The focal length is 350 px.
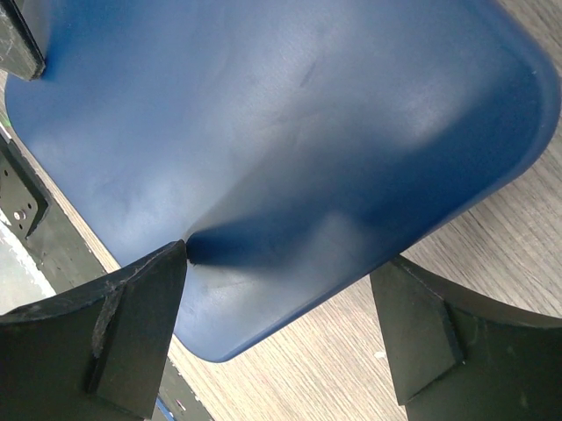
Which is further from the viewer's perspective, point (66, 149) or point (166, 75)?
point (66, 149)

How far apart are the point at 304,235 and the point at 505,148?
65 mm

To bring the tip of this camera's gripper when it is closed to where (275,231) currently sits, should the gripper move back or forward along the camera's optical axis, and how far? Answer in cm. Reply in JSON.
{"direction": "back", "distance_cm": 2.4}

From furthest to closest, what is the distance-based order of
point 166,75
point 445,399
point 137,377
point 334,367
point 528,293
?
point 334,367 → point 528,293 → point 166,75 → point 137,377 → point 445,399

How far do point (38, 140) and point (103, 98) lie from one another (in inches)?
2.35

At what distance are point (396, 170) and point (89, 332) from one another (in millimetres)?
90

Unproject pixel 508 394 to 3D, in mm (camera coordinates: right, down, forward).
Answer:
(41, 33, 61)

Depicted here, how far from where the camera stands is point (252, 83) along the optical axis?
114mm

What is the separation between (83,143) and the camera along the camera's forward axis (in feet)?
0.527

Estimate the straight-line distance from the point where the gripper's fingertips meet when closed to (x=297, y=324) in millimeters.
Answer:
92

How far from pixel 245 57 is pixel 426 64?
0.185 feet

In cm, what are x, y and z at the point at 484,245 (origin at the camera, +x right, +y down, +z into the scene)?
(9.1, 1.6, 15.3)

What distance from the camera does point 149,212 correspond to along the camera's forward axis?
0.502ft

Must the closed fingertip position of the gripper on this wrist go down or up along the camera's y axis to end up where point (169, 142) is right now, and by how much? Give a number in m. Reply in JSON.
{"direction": "up", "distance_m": 0.045}

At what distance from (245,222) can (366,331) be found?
113mm

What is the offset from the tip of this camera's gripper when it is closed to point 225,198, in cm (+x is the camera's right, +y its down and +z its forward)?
(-1.9, -2.2, -1.8)

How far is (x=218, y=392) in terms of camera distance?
28.8cm

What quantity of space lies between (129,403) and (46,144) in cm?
14.2

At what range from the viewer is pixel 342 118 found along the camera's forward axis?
105 mm

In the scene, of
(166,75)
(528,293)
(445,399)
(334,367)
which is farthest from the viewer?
(334,367)

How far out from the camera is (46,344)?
0.062 meters

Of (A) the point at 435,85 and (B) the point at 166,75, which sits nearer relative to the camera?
(A) the point at 435,85

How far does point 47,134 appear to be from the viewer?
0.563ft

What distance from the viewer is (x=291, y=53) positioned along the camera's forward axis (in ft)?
0.348

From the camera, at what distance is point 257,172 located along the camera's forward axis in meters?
0.122

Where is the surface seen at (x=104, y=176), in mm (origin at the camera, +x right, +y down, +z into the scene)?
(-84, -16, 161)

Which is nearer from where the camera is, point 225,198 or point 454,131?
point 454,131
